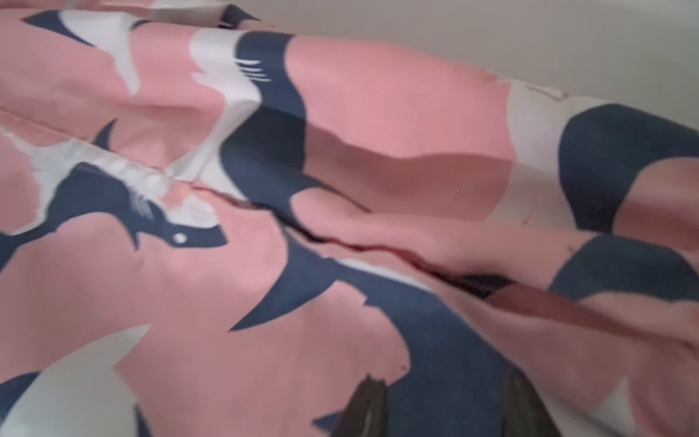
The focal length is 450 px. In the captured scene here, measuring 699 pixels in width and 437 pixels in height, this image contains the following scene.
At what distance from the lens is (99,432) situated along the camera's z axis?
0.590 feet

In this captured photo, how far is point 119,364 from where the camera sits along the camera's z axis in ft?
0.609

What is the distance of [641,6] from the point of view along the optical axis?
130 mm

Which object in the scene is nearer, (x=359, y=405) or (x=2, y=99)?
(x=359, y=405)

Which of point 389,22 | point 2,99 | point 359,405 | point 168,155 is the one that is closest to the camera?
point 359,405

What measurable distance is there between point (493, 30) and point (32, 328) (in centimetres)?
20.0

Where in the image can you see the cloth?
(345, 202)

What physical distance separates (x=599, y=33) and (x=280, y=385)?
155mm

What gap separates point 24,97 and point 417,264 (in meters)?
0.196

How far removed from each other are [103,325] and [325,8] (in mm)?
142

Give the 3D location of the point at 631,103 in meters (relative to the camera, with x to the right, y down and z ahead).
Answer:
(0.096, -0.036, 0.134)

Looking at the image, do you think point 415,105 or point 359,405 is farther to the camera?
point 415,105

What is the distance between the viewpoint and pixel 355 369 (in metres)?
0.150

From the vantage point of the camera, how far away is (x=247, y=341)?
0.562 feet

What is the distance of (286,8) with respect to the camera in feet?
0.625

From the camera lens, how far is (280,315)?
0.168 m

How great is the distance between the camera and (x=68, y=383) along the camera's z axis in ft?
0.610

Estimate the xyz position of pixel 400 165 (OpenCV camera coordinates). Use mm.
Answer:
(18, -18, 154)
